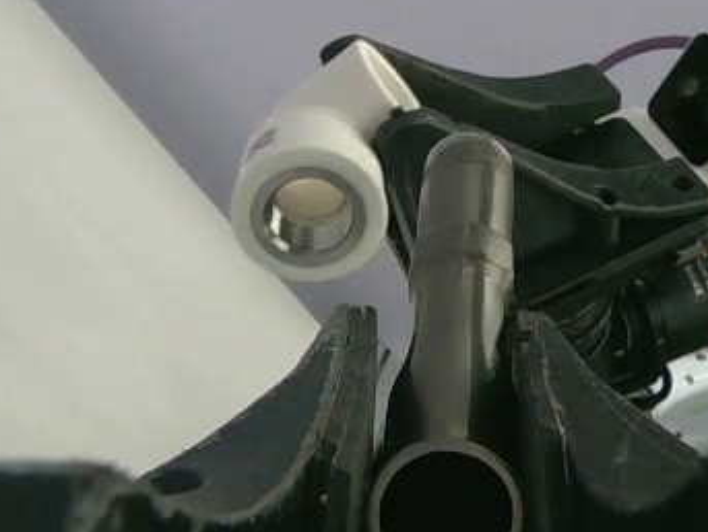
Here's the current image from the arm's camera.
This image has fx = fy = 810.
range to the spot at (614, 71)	728 millimetres
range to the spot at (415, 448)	106 millimetres
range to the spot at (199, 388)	655 millimetres
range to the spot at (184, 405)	634 millimetres
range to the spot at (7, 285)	571 millimetres
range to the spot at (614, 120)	297 millimetres
